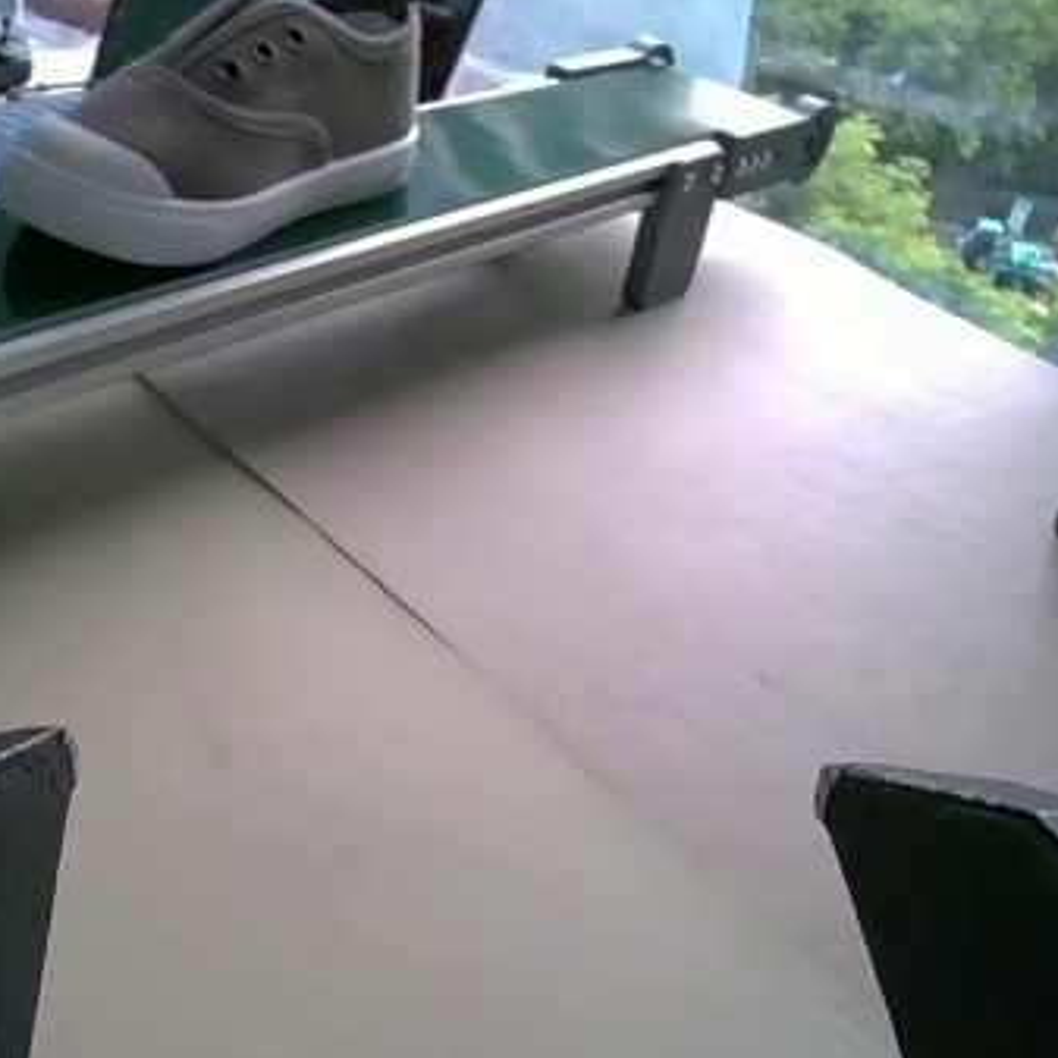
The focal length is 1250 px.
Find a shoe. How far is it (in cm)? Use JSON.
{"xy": [268, 114], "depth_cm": 36.3}
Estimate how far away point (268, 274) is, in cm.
35.4
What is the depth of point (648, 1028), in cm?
24.6
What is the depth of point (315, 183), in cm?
37.9
